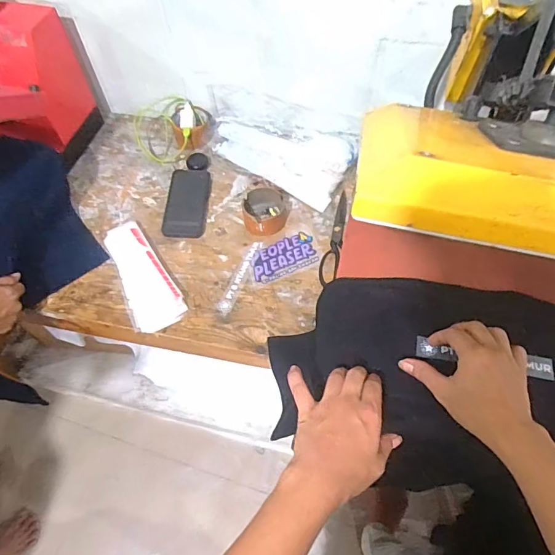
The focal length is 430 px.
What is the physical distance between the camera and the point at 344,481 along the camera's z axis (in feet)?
1.30

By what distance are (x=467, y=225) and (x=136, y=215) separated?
701 millimetres

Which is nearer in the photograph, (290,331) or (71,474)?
(290,331)

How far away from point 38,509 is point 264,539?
4.120 ft

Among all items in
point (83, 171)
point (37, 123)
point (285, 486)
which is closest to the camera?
point (285, 486)

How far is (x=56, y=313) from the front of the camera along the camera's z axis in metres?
0.76

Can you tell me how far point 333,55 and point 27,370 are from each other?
1337 millimetres

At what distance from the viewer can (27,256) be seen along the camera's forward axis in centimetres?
75.5

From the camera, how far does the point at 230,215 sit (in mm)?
864

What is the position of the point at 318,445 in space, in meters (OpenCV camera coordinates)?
(0.040, 0.163, 0.415)

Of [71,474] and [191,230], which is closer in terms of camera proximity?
[191,230]

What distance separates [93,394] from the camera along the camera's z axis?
4.517 ft

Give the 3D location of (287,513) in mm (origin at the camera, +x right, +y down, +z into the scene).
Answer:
(9, 203, 369)

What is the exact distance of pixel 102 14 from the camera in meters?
0.85

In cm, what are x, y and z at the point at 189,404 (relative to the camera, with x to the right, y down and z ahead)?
(-28.3, 40.8, 137.4)

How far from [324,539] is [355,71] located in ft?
3.86

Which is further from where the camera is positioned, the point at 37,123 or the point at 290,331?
the point at 37,123

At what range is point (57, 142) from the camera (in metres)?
0.87

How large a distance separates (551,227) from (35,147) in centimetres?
81.7

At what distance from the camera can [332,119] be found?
93.2cm

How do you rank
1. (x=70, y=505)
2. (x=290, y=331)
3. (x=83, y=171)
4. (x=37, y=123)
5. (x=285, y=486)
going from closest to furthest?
(x=285, y=486) < (x=290, y=331) < (x=37, y=123) < (x=83, y=171) < (x=70, y=505)

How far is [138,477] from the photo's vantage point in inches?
51.03

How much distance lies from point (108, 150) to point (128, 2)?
297 millimetres
